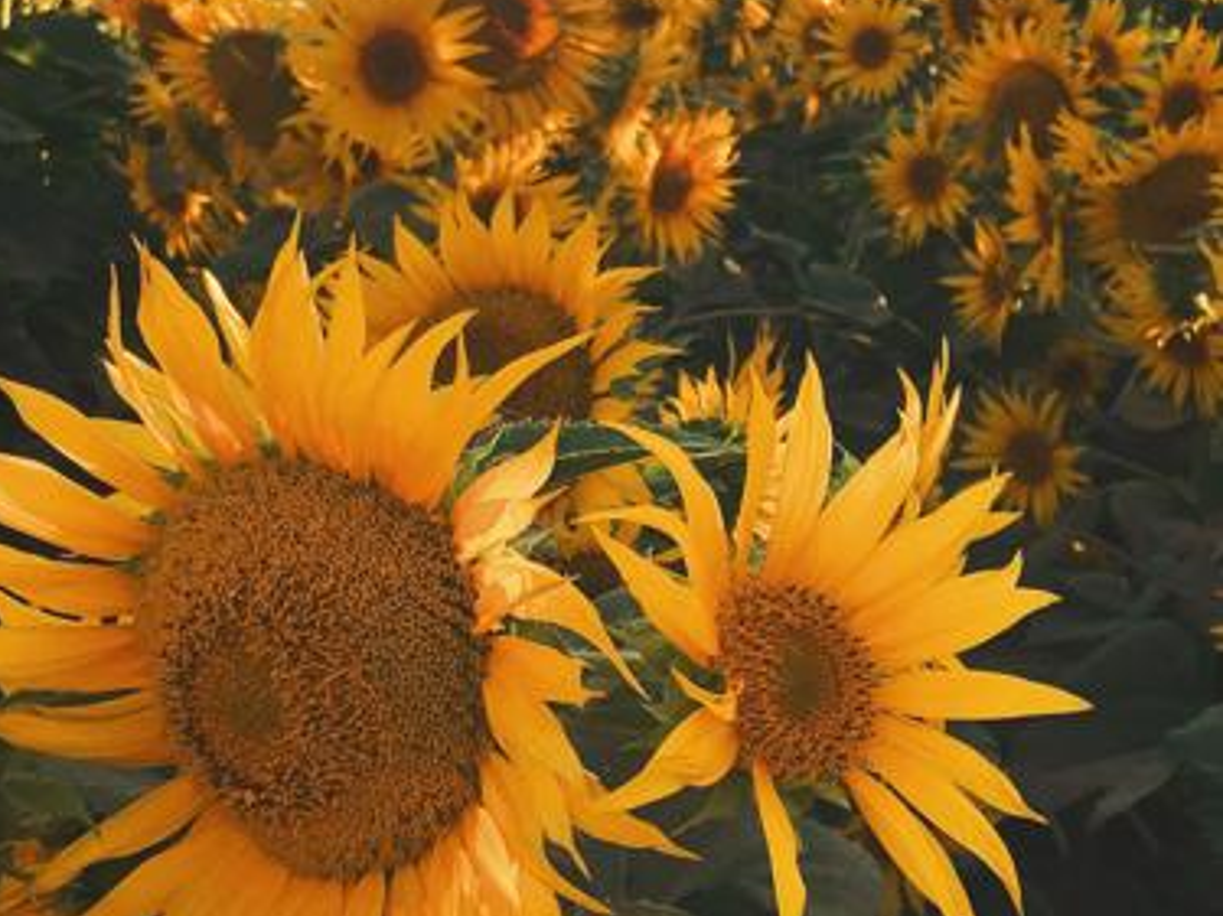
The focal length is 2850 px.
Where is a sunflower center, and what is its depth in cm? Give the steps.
Location: (317, 663)
Opposite edges: (239, 464), (402, 865)
Size in pixels = sqrt((402 - 239)**2 + (865 - 464)**2) = 433 px
Real size ~ 12.1 cm
Depth = focal length * real size / size in pixels = 2850 * 12.1 / 433 = 79.6 cm
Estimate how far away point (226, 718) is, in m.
0.815
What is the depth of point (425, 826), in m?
0.799
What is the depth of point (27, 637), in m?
0.811
